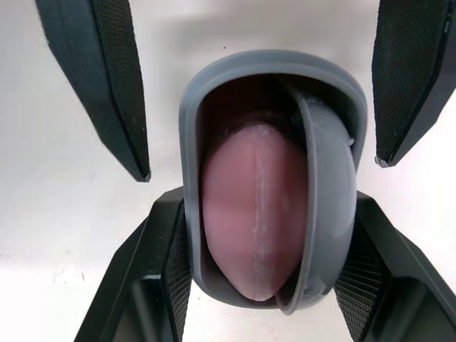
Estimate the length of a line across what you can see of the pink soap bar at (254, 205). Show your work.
Real span ≈ 4.1 cm
Edges: (254, 123), (254, 299)
Span in pixels = 299 − 123 = 176 px
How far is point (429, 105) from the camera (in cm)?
6.8
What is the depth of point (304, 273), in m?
0.058
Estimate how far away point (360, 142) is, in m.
0.071
